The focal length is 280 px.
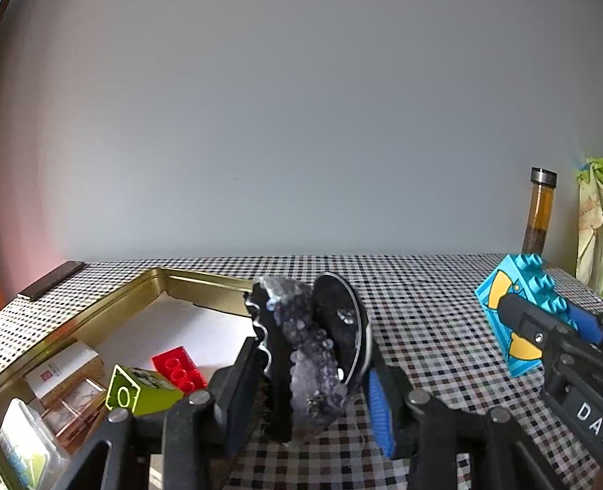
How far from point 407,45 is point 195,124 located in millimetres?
399

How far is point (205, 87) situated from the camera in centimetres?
40.6

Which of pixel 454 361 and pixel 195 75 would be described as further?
pixel 195 75

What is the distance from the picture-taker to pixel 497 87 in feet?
1.31

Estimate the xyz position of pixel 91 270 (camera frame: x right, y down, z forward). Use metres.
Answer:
(-0.405, 0.037, 0.426)

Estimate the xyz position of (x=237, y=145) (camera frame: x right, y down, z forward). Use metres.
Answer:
(-0.106, -0.167, 0.441)

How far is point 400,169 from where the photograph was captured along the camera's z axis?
0.46m

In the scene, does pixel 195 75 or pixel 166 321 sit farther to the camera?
pixel 195 75

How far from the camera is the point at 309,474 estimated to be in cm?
12.9

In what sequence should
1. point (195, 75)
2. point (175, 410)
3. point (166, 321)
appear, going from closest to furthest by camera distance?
point (175, 410) < point (166, 321) < point (195, 75)

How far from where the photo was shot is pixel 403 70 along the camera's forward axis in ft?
1.31

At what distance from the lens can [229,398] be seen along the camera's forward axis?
0.07 meters

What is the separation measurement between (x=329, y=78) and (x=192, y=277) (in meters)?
0.37

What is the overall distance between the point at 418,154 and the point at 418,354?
0.35 m

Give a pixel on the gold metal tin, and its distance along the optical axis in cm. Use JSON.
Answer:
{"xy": [89, 322], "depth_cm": 21.5}

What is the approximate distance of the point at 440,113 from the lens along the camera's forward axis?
425 millimetres

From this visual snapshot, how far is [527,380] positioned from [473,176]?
1.327 feet

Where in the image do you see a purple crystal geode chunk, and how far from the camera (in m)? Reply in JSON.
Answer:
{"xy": [313, 354], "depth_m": 0.095}

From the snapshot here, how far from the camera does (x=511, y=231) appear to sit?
499mm
